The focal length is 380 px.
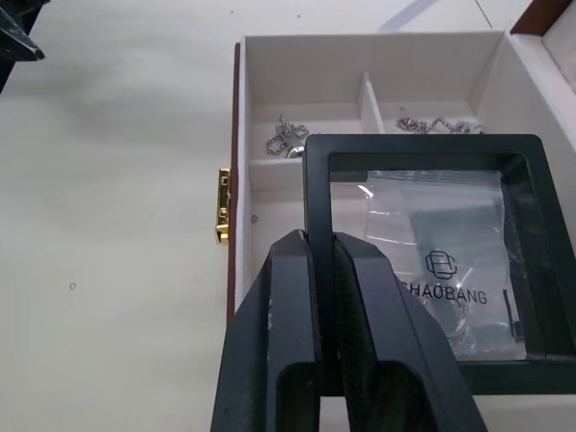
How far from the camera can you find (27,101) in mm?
270

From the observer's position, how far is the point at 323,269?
94 millimetres

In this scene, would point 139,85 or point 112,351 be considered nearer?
point 112,351

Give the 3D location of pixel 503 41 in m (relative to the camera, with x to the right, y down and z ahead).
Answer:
(0.130, -0.106, 0.223)

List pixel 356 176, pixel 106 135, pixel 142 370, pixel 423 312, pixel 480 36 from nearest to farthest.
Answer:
pixel 423 312 → pixel 356 176 → pixel 142 370 → pixel 480 36 → pixel 106 135

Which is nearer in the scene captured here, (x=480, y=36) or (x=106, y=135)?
(x=480, y=36)

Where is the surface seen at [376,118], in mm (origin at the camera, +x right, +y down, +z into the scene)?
(52, -58, 220)

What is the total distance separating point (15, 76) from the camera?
11.16 inches

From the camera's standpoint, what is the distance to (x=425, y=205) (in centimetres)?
10.8

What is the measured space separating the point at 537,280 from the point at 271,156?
17.1cm

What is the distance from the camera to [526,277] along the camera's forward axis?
3.99 inches

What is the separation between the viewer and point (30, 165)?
0.793ft

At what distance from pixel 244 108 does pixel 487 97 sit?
16.1cm

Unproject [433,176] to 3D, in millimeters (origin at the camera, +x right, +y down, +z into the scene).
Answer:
(43, -11, 110)

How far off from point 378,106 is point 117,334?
206 millimetres

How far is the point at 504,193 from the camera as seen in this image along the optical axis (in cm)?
10.9

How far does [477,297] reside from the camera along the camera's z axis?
0.101m

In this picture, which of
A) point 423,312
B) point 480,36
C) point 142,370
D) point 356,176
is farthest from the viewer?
point 480,36

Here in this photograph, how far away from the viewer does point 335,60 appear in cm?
22.8

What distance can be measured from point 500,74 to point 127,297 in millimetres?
253

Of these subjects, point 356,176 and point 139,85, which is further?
point 139,85

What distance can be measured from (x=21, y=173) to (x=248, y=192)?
0.515 feet

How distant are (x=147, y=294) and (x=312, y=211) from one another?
135 millimetres
